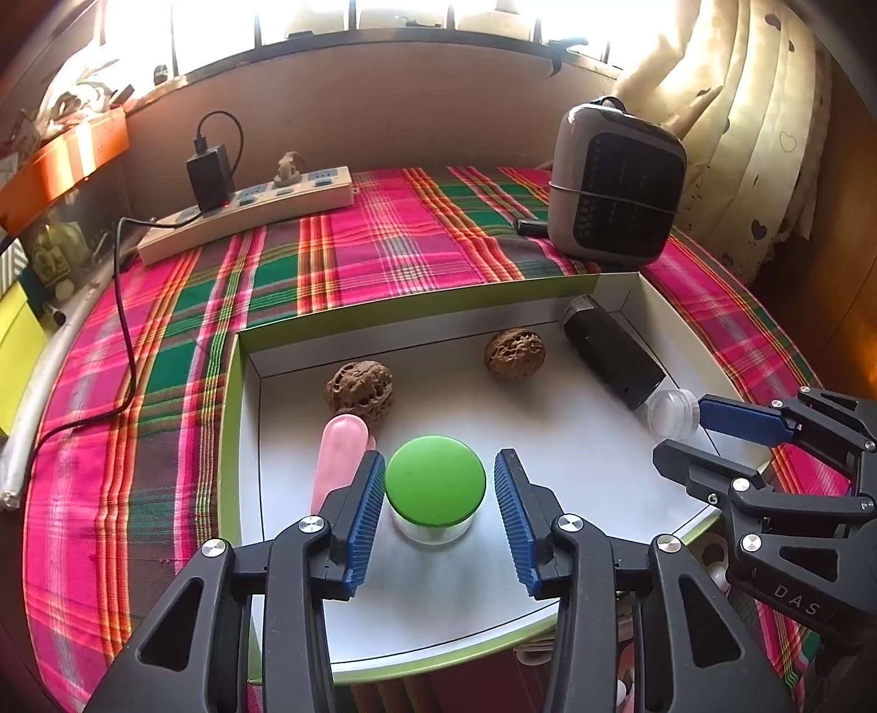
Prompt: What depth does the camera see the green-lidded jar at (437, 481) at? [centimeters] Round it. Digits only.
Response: 11

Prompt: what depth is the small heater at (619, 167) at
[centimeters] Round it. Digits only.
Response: 19

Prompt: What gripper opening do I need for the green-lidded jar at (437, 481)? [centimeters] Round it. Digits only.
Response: 3

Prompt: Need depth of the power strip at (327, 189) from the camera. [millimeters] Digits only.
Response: 285

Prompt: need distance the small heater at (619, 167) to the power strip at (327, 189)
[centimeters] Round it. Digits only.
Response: 26

